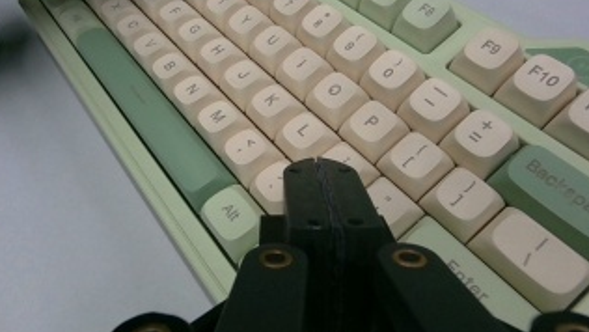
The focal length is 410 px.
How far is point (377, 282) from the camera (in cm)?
6.8
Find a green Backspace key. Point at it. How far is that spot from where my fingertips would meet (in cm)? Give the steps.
Where the fingertips would meet: pixel (312, 197), depth ≈ 11.2 cm
Green Backspace key: pixel (571, 198), depth ≈ 11.0 cm
Forward = object depth − fingertip depth = 11.0 − 11.2 = -0.2 cm
Right of the fingertips ≈ 7.1 cm
Down from the fingertips ≈ 0.0 cm
Total distance = √(forward² + right² + down²) = √((-0.2)² + 7.1² + 0.0²) = 7.1 cm
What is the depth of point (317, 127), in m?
0.141
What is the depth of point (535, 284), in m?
0.104
